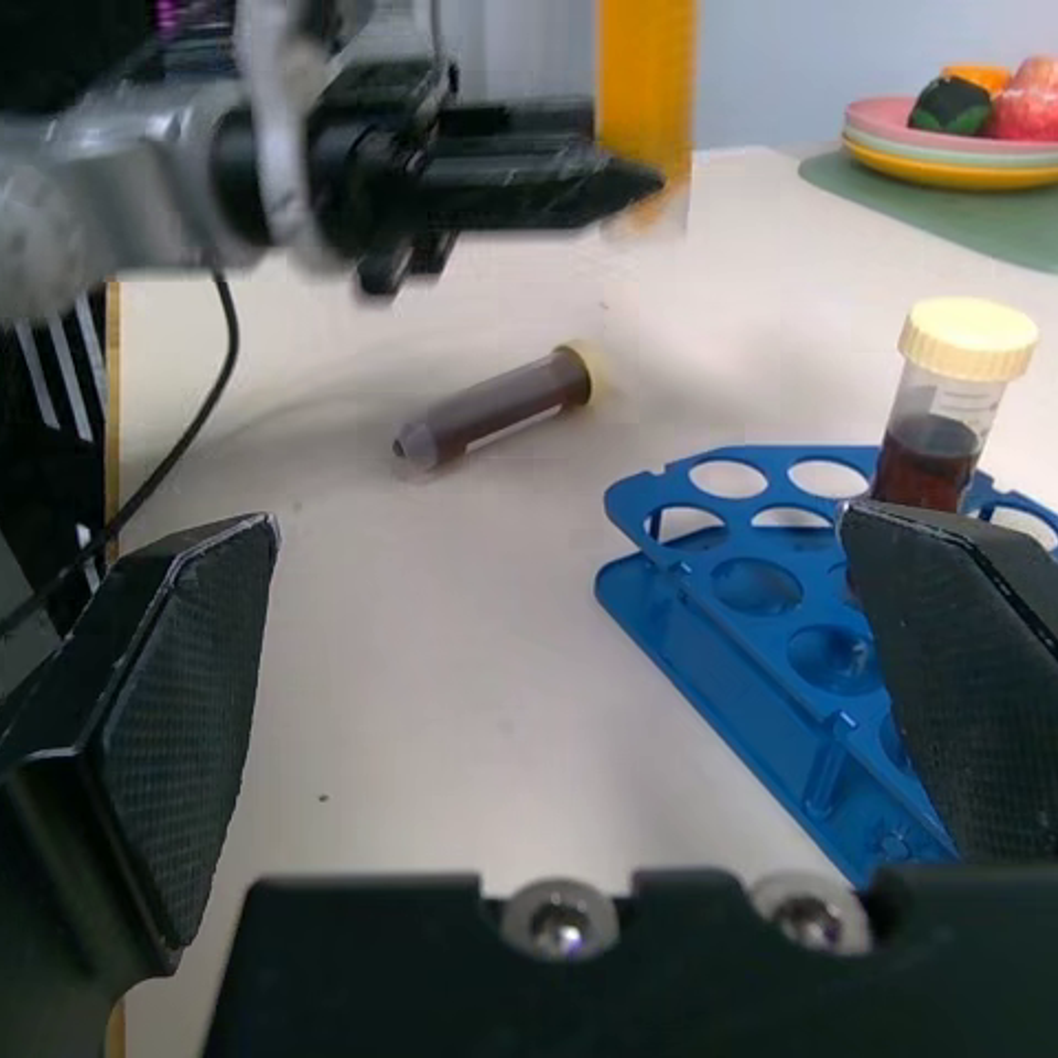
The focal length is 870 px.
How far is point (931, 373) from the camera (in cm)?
24.4
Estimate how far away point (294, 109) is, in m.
0.25
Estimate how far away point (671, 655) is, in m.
0.28
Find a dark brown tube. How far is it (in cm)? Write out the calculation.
Position in the image: (492, 406)
Edges: (480, 381), (503, 431)
Apparent span = sqrt((503 - 480)**2 + (431 - 381)**2) = 55 px
Physical span ~ 2.6 cm
Distance = focal length * physical span / apparent span = 870 * 2.6 / 55 = 41.1 cm
